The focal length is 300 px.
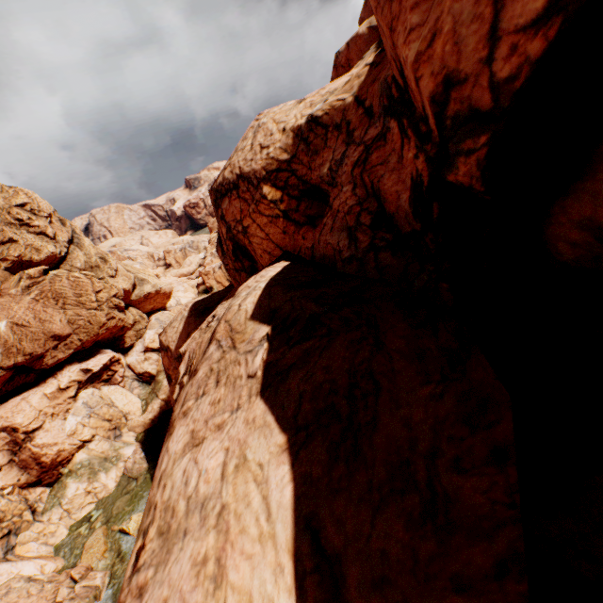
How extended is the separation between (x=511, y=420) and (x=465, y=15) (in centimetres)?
648

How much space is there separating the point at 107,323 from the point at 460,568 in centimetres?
4331

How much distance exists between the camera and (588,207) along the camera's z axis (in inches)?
222

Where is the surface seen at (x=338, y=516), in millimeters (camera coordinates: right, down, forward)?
(597, 3453, 4836)

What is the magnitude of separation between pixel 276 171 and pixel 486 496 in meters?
12.4

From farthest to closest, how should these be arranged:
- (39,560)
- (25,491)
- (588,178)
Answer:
1. (25,491)
2. (39,560)
3. (588,178)

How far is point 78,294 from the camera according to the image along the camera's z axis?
113ft

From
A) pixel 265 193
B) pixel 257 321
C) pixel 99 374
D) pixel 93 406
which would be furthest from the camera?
pixel 99 374

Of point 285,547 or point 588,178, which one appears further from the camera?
point 588,178

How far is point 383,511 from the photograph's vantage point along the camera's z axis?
4645 millimetres

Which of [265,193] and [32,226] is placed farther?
[32,226]

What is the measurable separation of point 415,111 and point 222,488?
9522 millimetres

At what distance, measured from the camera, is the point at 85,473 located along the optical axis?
2995cm

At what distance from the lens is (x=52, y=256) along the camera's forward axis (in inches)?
1405

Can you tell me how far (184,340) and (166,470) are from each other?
1595 centimetres

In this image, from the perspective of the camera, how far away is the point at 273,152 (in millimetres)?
12641

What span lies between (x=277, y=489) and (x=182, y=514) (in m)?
2.48

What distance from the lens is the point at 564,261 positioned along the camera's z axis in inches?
262

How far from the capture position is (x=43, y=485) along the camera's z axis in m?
29.4

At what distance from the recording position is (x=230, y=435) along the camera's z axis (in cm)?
696

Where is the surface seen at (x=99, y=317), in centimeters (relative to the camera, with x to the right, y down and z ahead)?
(-2354, 181, 3512)

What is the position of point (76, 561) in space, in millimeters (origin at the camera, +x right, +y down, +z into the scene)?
(-18190, 21012, 24406)
